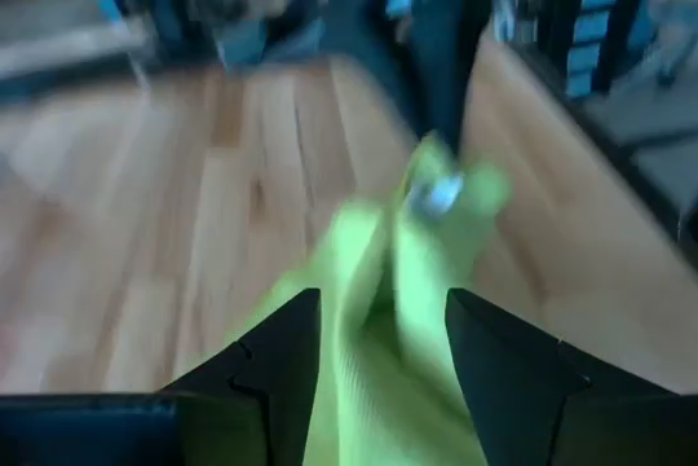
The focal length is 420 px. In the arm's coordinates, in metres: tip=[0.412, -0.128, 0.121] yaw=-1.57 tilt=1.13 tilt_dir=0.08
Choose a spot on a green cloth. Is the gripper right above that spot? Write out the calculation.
Green cloth: pixel (380, 304)
Where the gripper would land: (416, 459)
Gap right in the picture ≈ -0.010 m
Gap up in the picture ≈ 0.065 m
Picture right, in the arm's axes = (cos(yaw), sin(yaw)) = (cos(-1.57), sin(-1.57)) = (0.001, -1.000)
Picture up, in the arm's axes = (-sin(yaw), cos(yaw)) = (1.000, 0.001)
Move = gap right × picture right + gap up × picture up = -0.010 × (0.001, -1.000) + 0.065 × (1.000, 0.001) = (0.065, 0.010) m
New position = tip + move = (0.412, -0.128) + (0.065, 0.010) = (0.477, -0.118) m
Length of the move = √(0.065² + 0.010²) = 0.066 m
Lined up (within 0.02 m)? 0.066 ≥ 0.02, so no
